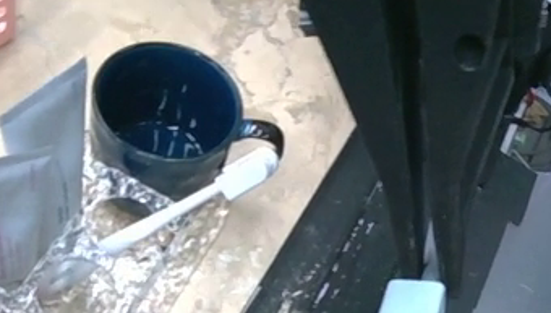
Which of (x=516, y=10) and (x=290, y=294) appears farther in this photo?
(x=290, y=294)

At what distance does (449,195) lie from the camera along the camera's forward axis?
0.18 meters

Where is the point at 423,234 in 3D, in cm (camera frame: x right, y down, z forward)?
(4.3, 2.3, 20.0)

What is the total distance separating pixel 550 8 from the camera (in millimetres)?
495

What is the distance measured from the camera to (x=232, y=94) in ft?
1.52

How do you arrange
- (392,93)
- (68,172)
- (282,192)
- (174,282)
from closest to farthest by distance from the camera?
(392,93)
(68,172)
(174,282)
(282,192)

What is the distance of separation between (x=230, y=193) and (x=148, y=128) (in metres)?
0.17

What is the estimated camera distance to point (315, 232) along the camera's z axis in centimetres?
52.9

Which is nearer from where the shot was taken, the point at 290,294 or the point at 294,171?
the point at 290,294

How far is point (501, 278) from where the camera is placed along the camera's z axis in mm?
534

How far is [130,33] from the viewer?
587 millimetres

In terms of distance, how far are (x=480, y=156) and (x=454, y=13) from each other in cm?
5.7

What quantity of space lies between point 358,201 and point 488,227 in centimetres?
11.1

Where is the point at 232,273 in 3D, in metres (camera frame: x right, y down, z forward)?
(-0.028, 0.082, 0.494)

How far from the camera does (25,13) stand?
57.1 centimetres

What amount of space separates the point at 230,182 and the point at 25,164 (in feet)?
0.30

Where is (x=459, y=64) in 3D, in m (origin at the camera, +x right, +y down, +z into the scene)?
(0.044, -0.022, 0.165)

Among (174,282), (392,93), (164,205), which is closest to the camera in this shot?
(392,93)

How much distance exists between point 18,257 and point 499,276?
0.35 metres

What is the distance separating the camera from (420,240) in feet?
0.65

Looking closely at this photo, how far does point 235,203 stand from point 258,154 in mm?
167

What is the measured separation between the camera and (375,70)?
173mm

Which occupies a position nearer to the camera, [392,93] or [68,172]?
[392,93]
